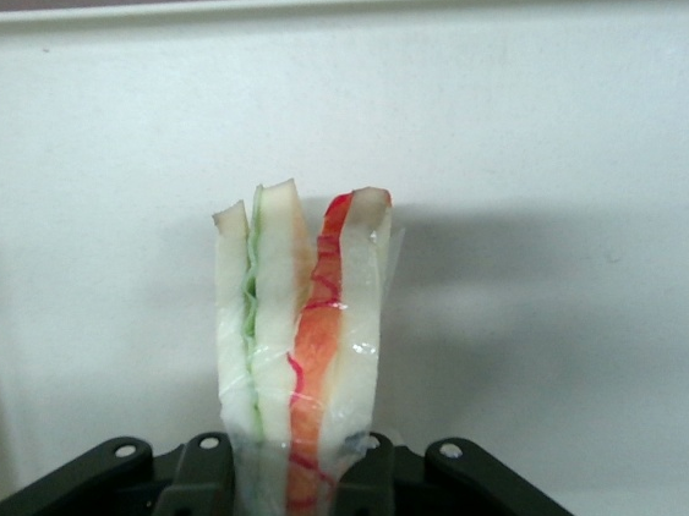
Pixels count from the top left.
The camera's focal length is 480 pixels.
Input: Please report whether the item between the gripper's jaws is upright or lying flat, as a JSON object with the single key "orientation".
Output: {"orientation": "upright"}
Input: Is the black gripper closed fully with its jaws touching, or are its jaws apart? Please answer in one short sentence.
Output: The gripper's jaws are apart, with an item between them.
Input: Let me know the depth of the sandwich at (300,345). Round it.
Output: Approx. 12 cm
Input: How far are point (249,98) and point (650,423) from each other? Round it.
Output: Approx. 23 cm
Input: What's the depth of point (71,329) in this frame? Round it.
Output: Approx. 20 cm
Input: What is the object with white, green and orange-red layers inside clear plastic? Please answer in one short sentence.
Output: It is a sandwich in clear plastic wrapping.
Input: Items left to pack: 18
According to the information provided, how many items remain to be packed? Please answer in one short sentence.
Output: There are 18 items left to pack.
